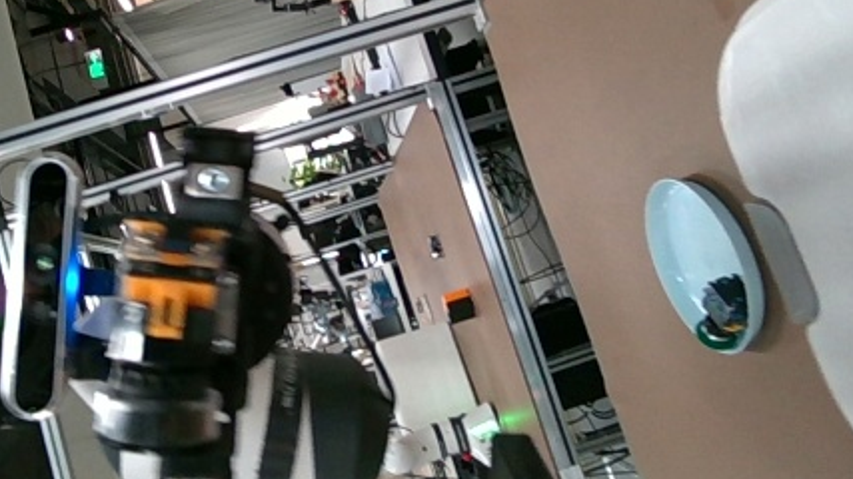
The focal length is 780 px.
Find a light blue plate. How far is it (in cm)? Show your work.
Location: (704, 260)
Opposite edges: (663, 181), (747, 347)
Apparent span = √((747 - 663)² + (347 - 181)²) = 186 px
True span ≈ 18.2 cm
Depth = focal length · true span / apparent span = 780 · 18.2 / 186 = 76.3 cm
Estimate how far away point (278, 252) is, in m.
0.402
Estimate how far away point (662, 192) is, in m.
0.826
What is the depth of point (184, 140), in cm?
38.6
